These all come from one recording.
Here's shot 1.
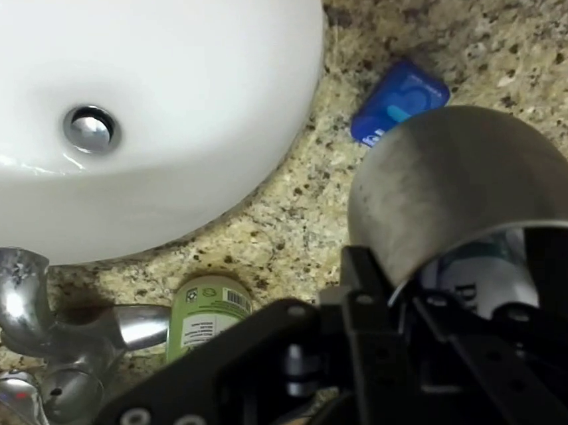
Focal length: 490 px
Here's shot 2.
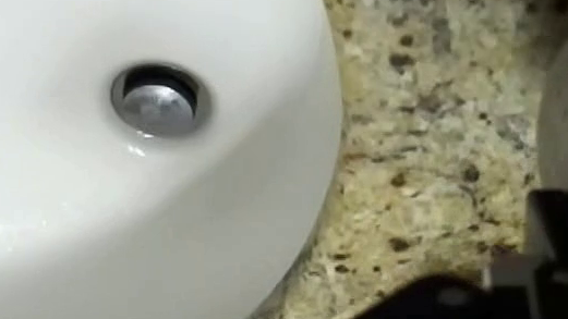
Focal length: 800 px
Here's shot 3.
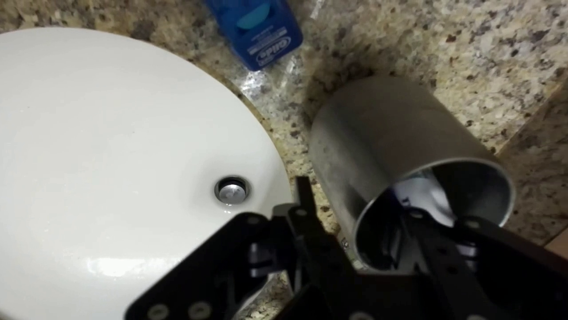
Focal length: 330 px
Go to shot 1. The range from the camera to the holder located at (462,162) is 0.148 meters.
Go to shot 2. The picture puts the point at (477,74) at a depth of 0.240 meters.
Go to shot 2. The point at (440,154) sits 0.264 meters from the camera.
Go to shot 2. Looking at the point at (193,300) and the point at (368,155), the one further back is the point at (193,300).
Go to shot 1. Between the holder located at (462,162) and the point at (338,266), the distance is 0.266 meters.
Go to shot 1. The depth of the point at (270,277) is 0.409 meters.
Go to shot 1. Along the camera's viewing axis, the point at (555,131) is 0.342 meters out.
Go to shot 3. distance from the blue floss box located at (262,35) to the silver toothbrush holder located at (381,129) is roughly 0.087 meters
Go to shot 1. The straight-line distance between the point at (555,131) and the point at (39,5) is 0.339 meters.
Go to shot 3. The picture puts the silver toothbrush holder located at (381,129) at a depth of 0.173 meters.
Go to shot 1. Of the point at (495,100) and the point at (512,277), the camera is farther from the point at (495,100).
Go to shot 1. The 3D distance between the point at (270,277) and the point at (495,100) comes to 0.217 meters.
